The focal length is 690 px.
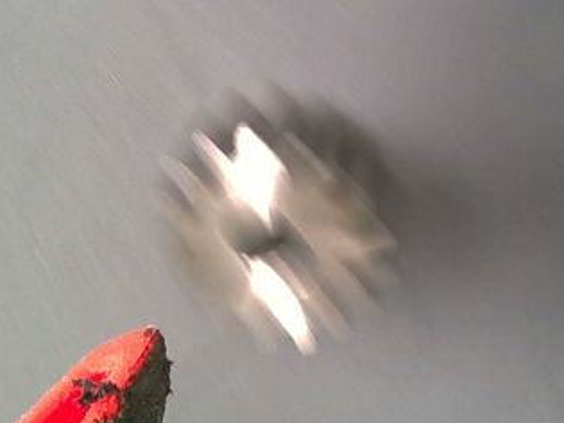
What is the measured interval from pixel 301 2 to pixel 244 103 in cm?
3.0

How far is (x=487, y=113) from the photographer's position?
17.2 cm

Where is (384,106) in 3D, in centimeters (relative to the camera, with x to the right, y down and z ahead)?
(2.6, -2.7, 17.3)

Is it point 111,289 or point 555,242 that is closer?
point 555,242

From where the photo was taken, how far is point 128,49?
6.78 inches

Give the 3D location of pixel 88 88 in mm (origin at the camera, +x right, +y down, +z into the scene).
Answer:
(-48, -31, 178)

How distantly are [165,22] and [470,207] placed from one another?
0.093 meters

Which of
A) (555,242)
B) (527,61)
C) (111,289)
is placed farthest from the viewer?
(111,289)

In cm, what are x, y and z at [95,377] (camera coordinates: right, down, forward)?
(-2.2, 1.9, 8.6)

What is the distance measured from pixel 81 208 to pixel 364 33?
0.093 m

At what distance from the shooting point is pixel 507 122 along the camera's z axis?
6.81 inches

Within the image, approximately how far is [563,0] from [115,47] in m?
0.111

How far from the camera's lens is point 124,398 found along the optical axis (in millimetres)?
85

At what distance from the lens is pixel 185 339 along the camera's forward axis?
0.227 meters

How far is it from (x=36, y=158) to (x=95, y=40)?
0.039 m

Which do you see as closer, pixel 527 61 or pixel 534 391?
pixel 527 61

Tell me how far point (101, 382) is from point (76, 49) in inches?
4.32

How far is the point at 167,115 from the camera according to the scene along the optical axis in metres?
0.181

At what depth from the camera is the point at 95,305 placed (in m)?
0.221

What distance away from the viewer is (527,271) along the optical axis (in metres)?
0.198

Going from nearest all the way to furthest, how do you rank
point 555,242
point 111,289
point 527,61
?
point 527,61 → point 555,242 → point 111,289

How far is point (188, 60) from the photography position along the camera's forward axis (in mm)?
172

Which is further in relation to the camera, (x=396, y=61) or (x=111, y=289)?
(x=111, y=289)
